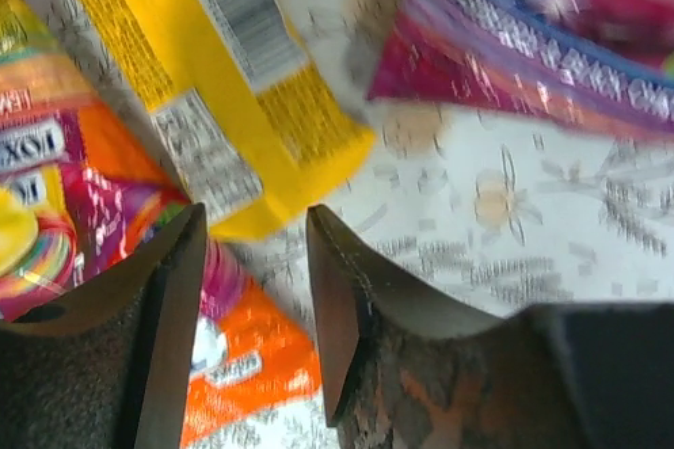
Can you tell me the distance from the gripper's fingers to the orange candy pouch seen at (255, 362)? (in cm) 7.1
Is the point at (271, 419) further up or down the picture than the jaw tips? down
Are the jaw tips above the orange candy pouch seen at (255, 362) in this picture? yes
